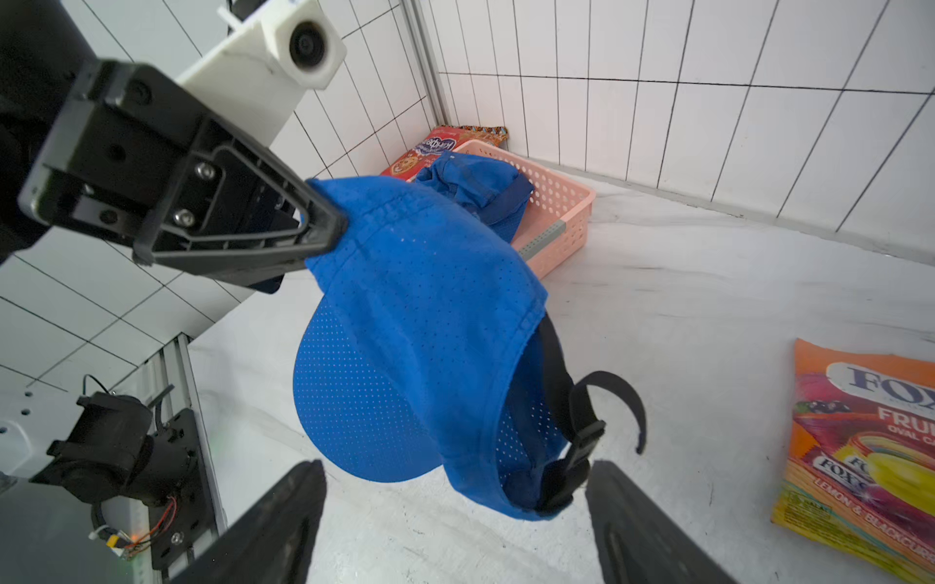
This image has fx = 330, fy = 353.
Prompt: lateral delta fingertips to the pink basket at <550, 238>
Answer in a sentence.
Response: Laterally, the pink basket at <550, 238> lies away from the gripper tips by 11.6 cm to the right.

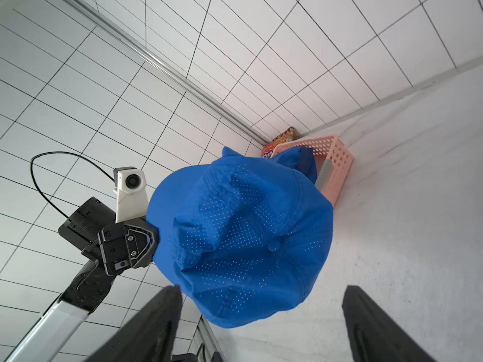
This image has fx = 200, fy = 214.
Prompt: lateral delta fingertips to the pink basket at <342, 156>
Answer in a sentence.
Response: Laterally, the pink basket at <342, 156> lies away from the gripper tips by 18.8 cm to the right.

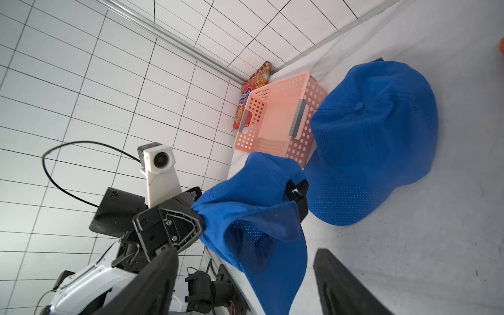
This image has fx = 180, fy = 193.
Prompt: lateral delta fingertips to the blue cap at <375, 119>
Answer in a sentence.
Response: Laterally, the blue cap at <375, 119> lies away from the gripper tips by 17.9 cm to the right.

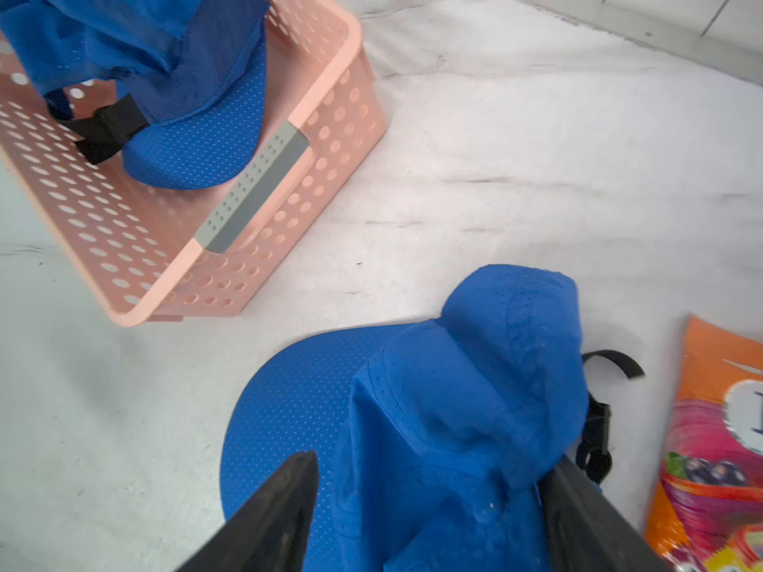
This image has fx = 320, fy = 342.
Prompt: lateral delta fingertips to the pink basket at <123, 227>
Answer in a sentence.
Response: Laterally, the pink basket at <123, 227> lies away from the gripper tips by 24.0 cm to the left.

